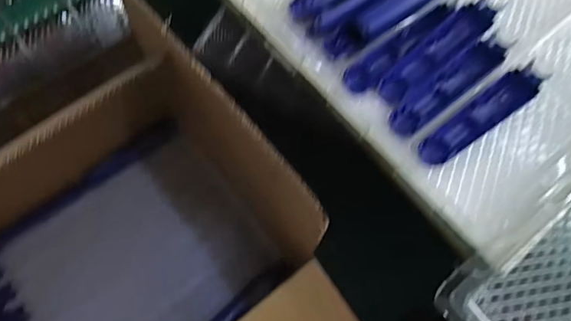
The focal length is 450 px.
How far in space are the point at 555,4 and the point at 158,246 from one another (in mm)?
656

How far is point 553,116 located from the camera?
490mm

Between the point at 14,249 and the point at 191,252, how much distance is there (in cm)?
28.2

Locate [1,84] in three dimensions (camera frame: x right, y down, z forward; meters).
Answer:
(-0.493, -0.131, 0.761)

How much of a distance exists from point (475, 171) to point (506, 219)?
0.054 metres

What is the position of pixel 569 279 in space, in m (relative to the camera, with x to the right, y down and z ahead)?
(0.261, 0.109, 0.429)

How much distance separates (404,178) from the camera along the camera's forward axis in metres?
0.449

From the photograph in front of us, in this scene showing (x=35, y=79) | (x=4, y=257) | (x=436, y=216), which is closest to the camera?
(x=436, y=216)

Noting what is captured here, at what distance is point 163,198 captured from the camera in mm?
763

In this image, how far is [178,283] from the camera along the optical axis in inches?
28.34

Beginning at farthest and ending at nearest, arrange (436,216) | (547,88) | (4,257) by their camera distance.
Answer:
(4,257) > (547,88) > (436,216)

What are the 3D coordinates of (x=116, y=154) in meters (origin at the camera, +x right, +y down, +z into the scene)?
(-0.298, -0.011, 0.785)

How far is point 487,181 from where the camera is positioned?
0.462 meters

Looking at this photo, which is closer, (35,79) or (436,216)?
(436,216)

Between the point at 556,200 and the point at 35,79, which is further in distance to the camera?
the point at 35,79

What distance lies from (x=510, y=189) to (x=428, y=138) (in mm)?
94

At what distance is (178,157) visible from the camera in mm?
756

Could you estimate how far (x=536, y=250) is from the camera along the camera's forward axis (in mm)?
439

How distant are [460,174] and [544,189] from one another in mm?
79

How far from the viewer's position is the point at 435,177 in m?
0.454

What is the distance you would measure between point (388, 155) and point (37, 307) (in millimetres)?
582

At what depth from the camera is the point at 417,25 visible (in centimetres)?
49.5

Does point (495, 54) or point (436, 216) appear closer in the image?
point (436, 216)
